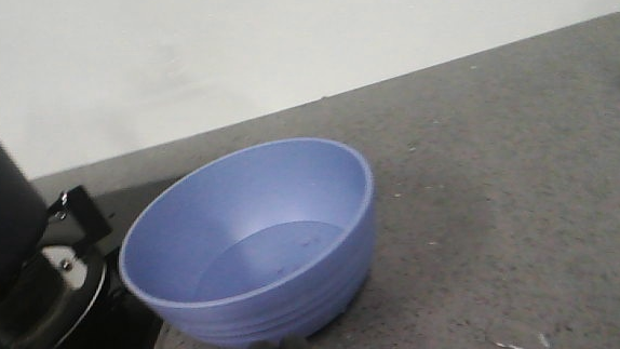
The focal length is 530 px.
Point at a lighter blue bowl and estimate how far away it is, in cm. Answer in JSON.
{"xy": [252, 251], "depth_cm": 35.9}
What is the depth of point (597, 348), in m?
0.240
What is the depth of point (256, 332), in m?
0.247
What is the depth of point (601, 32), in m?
0.464
